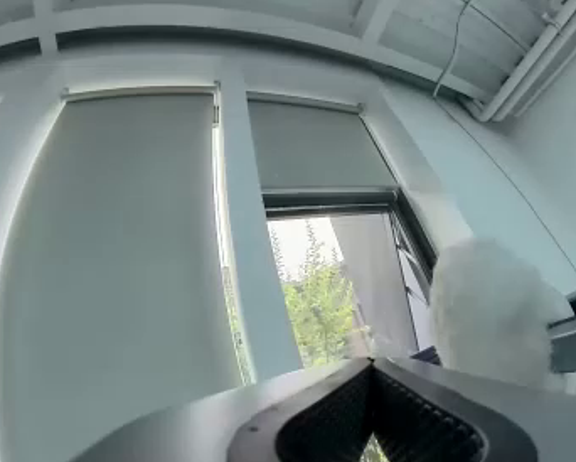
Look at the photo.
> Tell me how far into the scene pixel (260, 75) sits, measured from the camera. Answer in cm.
Approximately 122.9 centimetres.
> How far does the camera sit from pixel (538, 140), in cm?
Pixel (538, 140) sits about 150.7 centimetres away.
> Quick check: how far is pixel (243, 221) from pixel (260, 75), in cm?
Close to 96.0 centimetres.
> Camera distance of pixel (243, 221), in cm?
About 65.4 centimetres from the camera.
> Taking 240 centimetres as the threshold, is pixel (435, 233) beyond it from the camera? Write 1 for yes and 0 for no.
0
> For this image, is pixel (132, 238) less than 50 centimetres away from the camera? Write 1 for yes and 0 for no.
0
